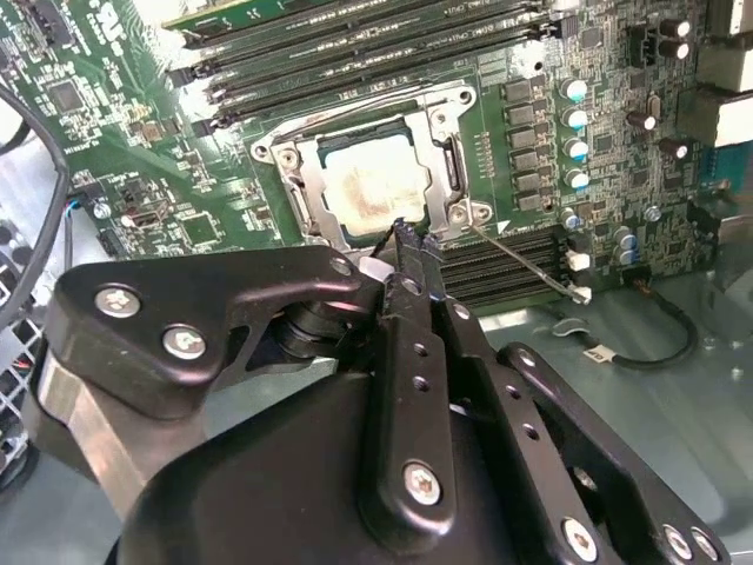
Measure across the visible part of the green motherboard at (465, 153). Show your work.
Actual size ≈ 29.8 cm
Opposite edges: (66, 153), (722, 153)
Size in pixels = 722 - 66 = 656 px
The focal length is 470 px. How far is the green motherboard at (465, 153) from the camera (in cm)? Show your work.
Depth = focal length · actual size / size in pixels = 470 · 29.8 / 656 = 21.4 cm
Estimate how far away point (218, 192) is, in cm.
22.4
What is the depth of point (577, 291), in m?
0.234
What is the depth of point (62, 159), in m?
0.204
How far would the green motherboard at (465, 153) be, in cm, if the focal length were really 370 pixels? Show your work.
Depth = focal length · actual size / size in pixels = 370 · 29.8 / 656 = 16.8 cm
